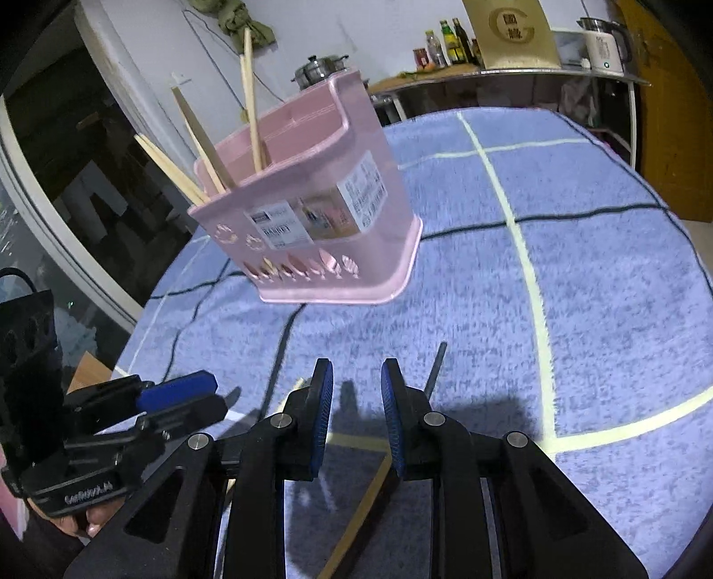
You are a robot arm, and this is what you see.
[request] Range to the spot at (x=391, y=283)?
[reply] approx. 0.181 meters
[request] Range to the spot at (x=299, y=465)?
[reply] approx. 0.064 meters
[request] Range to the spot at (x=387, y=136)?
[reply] approx. 0.382 meters
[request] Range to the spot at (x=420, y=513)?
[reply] approx. 0.093 meters
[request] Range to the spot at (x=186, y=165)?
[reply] approx. 0.937 meters
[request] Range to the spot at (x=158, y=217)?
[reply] approx. 2.621 meters
